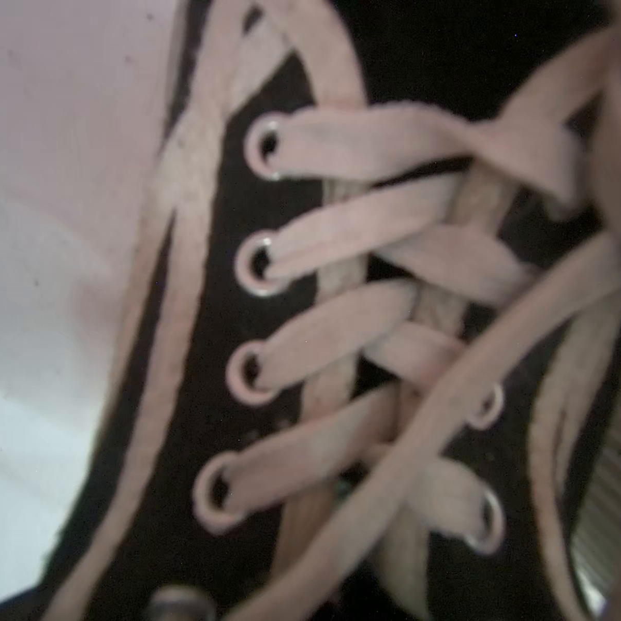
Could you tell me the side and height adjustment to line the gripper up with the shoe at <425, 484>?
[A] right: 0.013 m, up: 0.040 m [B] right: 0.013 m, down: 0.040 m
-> A
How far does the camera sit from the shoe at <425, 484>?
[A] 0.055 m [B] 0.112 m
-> A
